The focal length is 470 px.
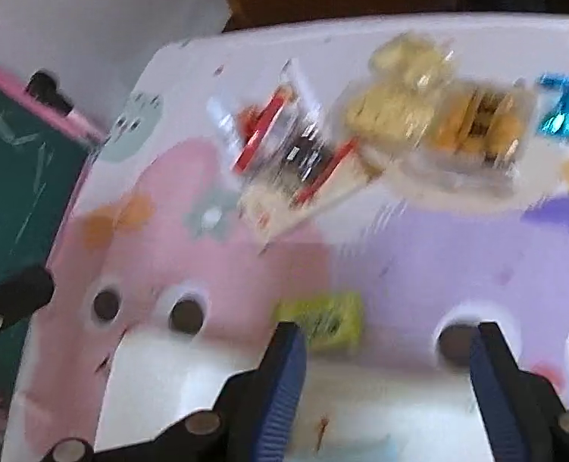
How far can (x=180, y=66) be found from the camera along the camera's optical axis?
24.65 inches

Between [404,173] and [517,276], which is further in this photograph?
[404,173]

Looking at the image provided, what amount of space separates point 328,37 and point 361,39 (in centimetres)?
4.4

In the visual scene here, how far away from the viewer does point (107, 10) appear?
1.191 meters

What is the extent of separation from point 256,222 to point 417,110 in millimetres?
180

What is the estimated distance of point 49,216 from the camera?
2.485 ft

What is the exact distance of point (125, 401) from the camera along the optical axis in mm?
327

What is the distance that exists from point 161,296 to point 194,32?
1.384 meters

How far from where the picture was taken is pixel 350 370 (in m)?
0.341

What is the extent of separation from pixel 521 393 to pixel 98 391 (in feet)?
1.445

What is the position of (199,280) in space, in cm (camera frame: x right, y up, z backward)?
(-8.2, -4.7, -43.8)

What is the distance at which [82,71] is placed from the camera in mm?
1158

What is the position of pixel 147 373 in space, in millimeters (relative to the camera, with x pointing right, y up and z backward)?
(-113, -112, -348)

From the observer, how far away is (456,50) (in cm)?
45.2

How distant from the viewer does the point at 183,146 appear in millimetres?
536

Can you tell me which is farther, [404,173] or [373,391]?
[404,173]

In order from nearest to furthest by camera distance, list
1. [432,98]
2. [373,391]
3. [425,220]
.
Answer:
[373,391] → [425,220] → [432,98]

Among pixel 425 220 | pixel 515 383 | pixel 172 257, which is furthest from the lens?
pixel 172 257

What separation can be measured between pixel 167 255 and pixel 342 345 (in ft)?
0.696

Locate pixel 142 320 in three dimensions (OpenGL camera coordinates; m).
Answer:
(-0.144, -0.088, -0.443)

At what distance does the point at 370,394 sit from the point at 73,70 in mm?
1172

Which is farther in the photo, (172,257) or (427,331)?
(172,257)

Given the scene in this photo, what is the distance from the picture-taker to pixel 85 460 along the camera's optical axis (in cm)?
7.6
